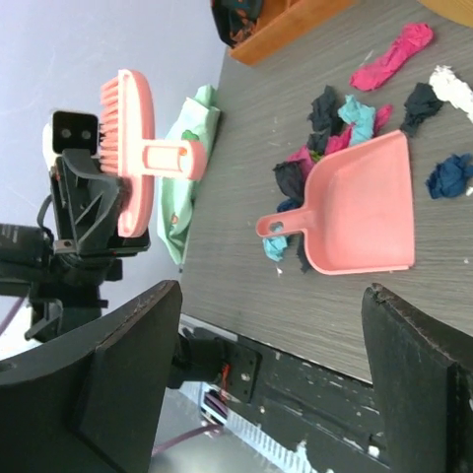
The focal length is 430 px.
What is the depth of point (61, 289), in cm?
43.2
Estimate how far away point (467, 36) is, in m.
0.41
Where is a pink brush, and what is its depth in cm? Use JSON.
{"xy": [138, 157], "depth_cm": 27.5}
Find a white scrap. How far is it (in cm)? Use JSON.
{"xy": [454, 93], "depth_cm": 39.1}
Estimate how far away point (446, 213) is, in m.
0.39
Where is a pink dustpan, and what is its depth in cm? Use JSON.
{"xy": [356, 219], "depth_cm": 47.8}
